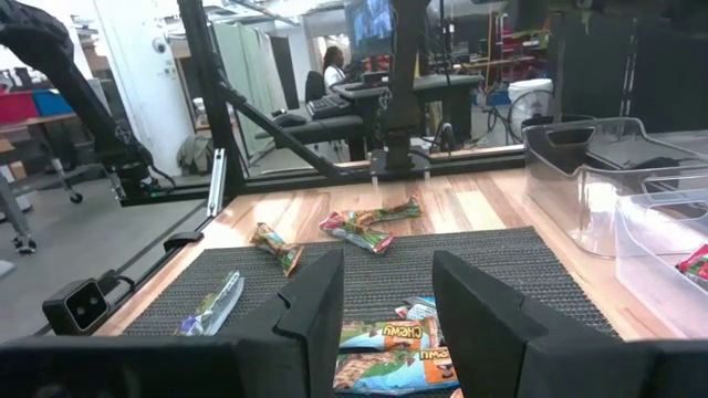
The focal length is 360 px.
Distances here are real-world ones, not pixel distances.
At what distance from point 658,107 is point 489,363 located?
4493mm

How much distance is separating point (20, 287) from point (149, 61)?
119.90 inches

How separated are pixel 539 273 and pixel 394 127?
405 millimetres

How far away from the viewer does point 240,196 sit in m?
0.804

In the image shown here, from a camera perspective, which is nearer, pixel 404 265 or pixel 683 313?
pixel 683 313

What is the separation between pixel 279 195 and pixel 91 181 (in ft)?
16.407

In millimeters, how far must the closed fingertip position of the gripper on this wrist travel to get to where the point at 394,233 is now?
384

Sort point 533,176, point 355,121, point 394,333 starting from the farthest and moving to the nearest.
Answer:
point 355,121, point 533,176, point 394,333

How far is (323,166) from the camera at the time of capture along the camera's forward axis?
0.777 m

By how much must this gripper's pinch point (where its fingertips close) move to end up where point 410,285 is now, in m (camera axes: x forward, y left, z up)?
(0.298, -0.051, -0.077)

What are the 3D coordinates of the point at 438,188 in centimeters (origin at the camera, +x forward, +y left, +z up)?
(69.3, -15.7, 2.5)

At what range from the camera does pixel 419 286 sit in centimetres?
40.3

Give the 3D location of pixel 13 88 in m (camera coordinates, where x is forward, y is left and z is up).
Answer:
(3.295, 3.160, 1.038)

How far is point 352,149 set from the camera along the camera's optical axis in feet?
4.241

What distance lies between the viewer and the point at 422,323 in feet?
1.046

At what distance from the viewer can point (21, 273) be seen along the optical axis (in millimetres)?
2363

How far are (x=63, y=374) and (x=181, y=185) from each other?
914 mm

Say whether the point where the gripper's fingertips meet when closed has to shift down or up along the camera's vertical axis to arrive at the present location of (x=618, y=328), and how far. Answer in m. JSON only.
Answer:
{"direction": "down", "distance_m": 0.092}

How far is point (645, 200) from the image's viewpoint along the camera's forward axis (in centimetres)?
36.1

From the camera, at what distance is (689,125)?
3.455 metres

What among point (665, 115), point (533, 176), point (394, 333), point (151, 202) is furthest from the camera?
point (665, 115)

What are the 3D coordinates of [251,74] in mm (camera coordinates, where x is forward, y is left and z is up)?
(4687, 1370, 1657)

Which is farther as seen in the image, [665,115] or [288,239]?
[665,115]

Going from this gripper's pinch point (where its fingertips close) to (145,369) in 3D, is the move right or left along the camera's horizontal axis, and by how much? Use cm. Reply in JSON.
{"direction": "left", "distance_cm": 3.2}

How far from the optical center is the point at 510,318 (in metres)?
0.065

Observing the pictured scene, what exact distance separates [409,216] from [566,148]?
294mm

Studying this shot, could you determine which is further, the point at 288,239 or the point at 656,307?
the point at 288,239
